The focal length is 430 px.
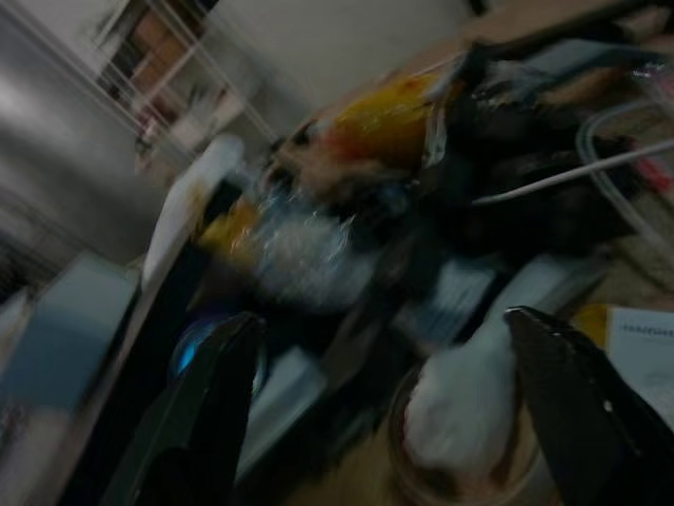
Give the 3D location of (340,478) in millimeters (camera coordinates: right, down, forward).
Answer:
(-1, 128, 246)

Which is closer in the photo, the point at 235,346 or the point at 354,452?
the point at 235,346

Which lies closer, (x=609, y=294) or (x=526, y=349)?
(x=526, y=349)

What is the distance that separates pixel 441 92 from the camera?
0.894ft

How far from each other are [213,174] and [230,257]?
0.476 feet

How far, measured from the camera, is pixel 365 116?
291 millimetres

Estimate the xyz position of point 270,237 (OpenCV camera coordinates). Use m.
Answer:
(-0.045, -0.010, 0.266)

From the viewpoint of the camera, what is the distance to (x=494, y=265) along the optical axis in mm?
244

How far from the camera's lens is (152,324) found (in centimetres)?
25.1

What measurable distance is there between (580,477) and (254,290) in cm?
23.3

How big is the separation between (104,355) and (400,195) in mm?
223

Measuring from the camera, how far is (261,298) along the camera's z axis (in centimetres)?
28.2

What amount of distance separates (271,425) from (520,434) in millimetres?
136

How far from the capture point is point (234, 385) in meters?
0.09

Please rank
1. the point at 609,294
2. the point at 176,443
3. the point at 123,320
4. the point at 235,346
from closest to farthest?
the point at 176,443
the point at 235,346
the point at 609,294
the point at 123,320

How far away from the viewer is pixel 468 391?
0.650 feet

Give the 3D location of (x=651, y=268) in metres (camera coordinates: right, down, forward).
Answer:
(0.148, 0.007, 0.208)

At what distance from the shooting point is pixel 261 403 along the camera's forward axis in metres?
0.25

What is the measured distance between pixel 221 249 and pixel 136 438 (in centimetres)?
22.5

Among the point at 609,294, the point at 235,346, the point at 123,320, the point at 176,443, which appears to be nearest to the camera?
the point at 176,443

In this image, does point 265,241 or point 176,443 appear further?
point 265,241

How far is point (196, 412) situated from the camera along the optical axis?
0.234 ft

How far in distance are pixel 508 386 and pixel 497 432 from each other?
0.069 feet
